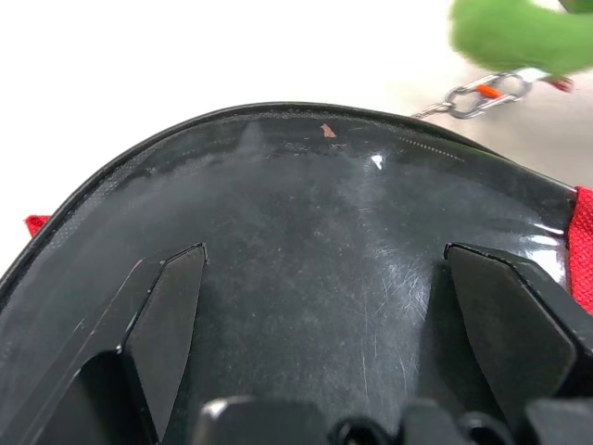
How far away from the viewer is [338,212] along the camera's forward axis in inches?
4.72

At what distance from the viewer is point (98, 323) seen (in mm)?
62

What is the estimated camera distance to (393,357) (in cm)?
9.3

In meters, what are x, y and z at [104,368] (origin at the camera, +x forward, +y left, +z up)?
(0.057, 0.030, -0.023)

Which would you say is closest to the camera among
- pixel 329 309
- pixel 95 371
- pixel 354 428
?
pixel 95 371

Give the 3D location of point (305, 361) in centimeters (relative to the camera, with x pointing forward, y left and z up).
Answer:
(9.3, -0.2, -3.5)

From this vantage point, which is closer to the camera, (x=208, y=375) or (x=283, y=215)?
(x=208, y=375)

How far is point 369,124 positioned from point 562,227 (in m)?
0.071

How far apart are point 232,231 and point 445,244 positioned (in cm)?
6.6

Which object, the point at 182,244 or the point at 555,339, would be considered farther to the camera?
the point at 182,244

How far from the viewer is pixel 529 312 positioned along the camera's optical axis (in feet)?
0.224

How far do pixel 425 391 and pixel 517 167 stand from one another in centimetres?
8.1

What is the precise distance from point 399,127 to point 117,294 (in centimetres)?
11.0

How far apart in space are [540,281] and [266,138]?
0.100 meters

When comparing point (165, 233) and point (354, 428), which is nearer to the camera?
point (354, 428)

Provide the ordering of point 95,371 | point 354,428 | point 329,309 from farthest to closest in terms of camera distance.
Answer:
point 329,309 > point 354,428 > point 95,371

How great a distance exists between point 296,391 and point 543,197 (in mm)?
95

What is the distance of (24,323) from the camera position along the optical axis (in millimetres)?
98

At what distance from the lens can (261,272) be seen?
4.25 inches

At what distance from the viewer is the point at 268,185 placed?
0.417ft

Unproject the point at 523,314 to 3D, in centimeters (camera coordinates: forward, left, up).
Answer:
(7.0, -4.4, -1.7)

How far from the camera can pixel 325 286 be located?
0.105 metres

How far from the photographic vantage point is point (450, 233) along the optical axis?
0.114 m
